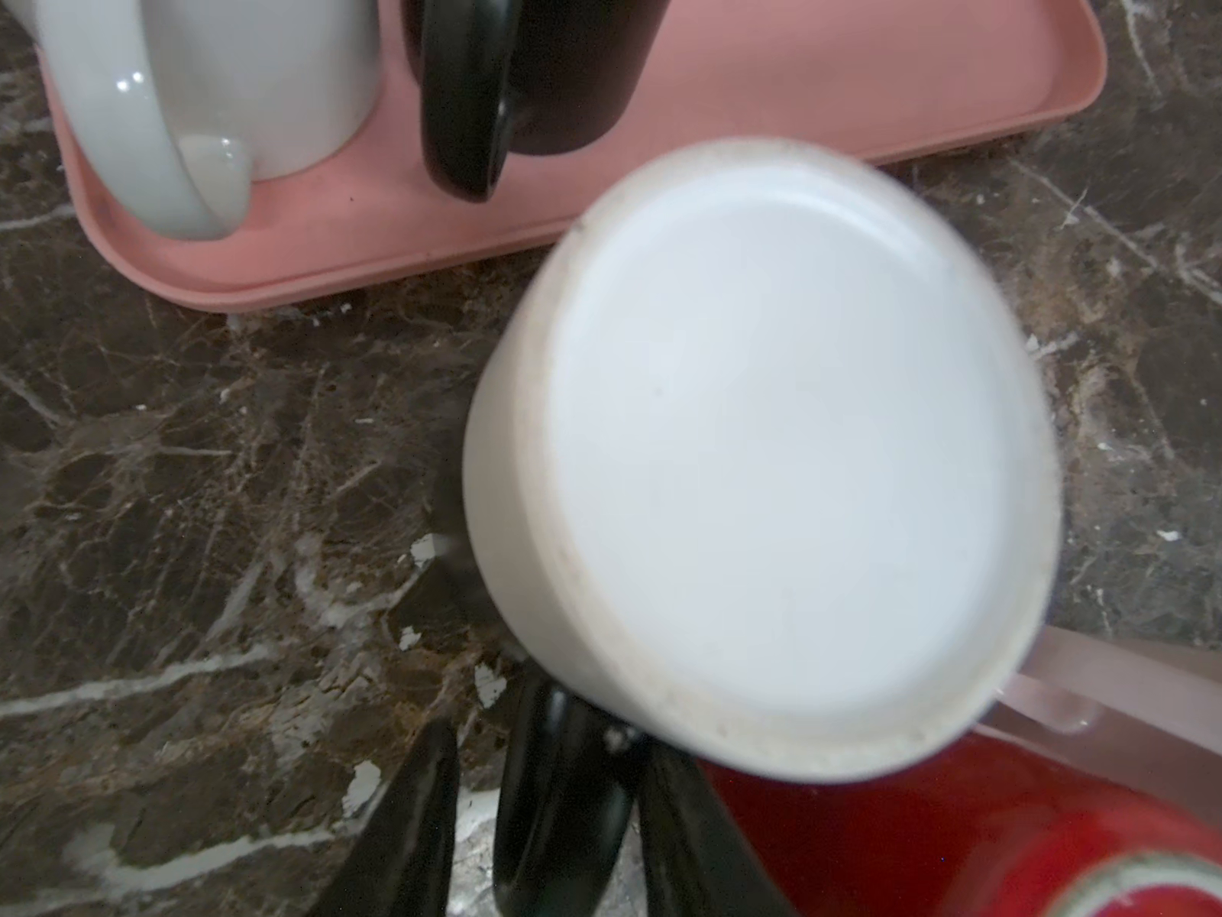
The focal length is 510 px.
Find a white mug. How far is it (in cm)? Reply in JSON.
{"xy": [762, 472], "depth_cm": 5.8}
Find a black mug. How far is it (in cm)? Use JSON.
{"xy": [477, 43], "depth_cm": 9.4}
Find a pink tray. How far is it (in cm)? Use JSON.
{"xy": [890, 81], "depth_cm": 20.4}
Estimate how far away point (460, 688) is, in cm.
14.1
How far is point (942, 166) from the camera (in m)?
0.206
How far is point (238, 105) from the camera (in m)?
0.119
